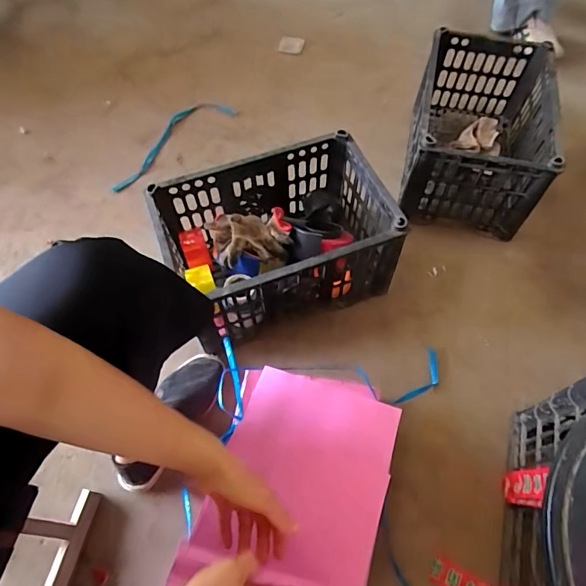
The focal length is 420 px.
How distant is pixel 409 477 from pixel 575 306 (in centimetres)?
52.2

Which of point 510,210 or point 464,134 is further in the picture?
point 464,134

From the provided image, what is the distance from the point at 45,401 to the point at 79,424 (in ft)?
0.129

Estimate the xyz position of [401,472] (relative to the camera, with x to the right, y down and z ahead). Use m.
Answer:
(0.187, 0.311, 0.729)

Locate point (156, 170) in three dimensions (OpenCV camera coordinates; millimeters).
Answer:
(-353, -316, 1089)

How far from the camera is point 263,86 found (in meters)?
1.333

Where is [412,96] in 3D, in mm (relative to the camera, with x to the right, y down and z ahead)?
(320, -528, 1129)

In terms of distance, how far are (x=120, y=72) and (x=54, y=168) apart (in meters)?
0.405

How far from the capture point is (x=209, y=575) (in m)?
0.382

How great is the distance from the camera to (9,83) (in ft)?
4.448

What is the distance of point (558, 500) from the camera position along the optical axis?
43.4cm

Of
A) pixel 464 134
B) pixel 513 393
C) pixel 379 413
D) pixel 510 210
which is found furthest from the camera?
pixel 464 134

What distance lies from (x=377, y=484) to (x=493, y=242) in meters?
0.621

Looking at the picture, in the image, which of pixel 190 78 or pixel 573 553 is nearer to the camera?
pixel 573 553

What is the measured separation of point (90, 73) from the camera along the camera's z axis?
1.335 meters

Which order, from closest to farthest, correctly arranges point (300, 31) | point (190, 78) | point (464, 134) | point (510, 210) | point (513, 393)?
point (513, 393) → point (510, 210) → point (464, 134) → point (190, 78) → point (300, 31)

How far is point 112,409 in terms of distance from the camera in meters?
0.389

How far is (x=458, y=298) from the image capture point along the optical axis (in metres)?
0.877

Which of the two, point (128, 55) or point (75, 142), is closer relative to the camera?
point (75, 142)

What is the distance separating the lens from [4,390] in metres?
0.331

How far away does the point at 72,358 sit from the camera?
0.369 m

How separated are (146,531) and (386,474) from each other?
393mm

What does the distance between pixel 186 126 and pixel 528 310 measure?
0.974 m
